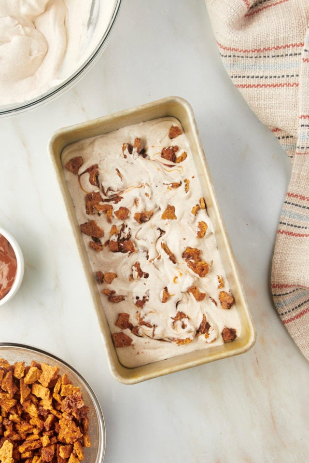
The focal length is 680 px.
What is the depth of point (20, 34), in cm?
59.3
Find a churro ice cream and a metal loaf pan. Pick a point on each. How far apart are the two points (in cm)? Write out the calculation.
Churro ice cream: pixel (150, 242), depth ≈ 61.4 cm
Metal loaf pan: pixel (215, 216), depth ≈ 59.9 cm
Difference in the image plane ≈ 6.2 cm
Depth difference = 61.4 - 59.9 = 1.5 cm
Total distance = √(difference in the image plane² + depth difference²) = √(6.2² + 1.5²) = 6.4 cm
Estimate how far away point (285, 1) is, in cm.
61.5
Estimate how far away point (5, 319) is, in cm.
63.7
